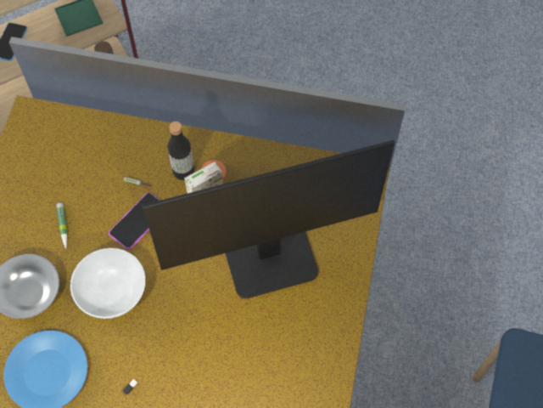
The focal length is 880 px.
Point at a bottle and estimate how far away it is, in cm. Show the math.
Position in the image: (180, 152)
Edges: (169, 152), (190, 148)
Span in the image = √((190 − 169)² + (152 − 148)²) = 21 px
True span ≈ 5.5 cm
Distance from the camera = focal length × true span ÷ span in the image = 880 × 5.5 ÷ 21 = 230.5 cm
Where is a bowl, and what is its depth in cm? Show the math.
Position in the image: (108, 283)
Edges: (81, 309), (134, 256)
Span in the image = √((134 − 81)² + (309 − 256)²) = 75 px
True span ≈ 18.5 cm
Distance from the camera = focal length × true span ÷ span in the image = 880 × 18.5 ÷ 75 = 217.1 cm
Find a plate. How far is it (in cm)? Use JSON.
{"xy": [45, 370], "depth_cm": 216.4}
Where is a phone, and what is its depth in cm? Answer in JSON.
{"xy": [132, 223], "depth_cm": 233.6}
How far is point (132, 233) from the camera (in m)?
2.324
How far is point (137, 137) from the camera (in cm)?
246.4
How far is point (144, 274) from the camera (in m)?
2.210
